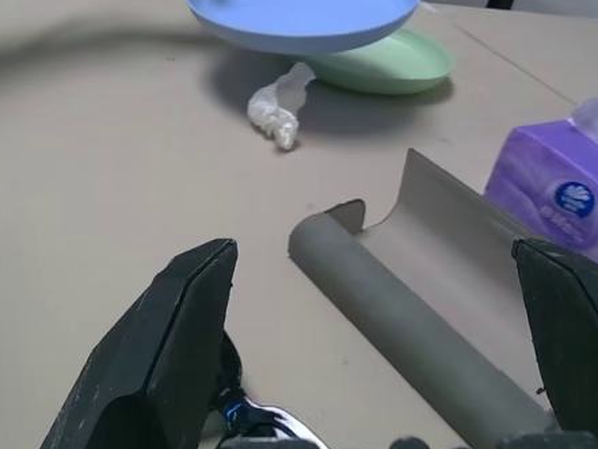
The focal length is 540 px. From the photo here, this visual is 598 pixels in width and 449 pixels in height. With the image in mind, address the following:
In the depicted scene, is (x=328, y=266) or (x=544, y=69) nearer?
(x=328, y=266)

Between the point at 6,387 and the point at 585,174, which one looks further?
the point at 585,174

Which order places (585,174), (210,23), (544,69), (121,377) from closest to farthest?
1. (121,377)
2. (585,174)
3. (210,23)
4. (544,69)

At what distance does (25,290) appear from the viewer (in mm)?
247

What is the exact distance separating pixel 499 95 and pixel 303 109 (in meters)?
0.24

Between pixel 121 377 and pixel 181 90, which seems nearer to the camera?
pixel 121 377

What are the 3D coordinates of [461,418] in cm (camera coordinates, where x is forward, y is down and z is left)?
(22.3, 8.1, -6.9)

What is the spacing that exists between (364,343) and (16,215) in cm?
19.2

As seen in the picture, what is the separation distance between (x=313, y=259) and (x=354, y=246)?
0.077 ft

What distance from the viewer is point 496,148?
0.46 meters

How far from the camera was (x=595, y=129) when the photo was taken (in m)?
0.34

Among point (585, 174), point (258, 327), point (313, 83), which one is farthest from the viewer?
point (313, 83)

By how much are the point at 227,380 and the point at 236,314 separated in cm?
5.2

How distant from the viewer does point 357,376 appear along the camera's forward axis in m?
0.24

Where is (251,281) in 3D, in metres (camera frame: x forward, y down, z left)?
(0.278, 0.029, 0.024)

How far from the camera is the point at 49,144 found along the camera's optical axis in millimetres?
343

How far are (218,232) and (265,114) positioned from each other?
0.13 meters

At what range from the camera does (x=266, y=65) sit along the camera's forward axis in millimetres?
511

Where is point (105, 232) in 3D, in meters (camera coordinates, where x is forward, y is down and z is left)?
(0.287, 0.004, 0.102)

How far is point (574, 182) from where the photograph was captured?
31.3 centimetres

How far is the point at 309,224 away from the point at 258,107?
146 millimetres

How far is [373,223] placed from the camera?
0.34m

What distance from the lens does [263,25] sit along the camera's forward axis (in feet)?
1.45
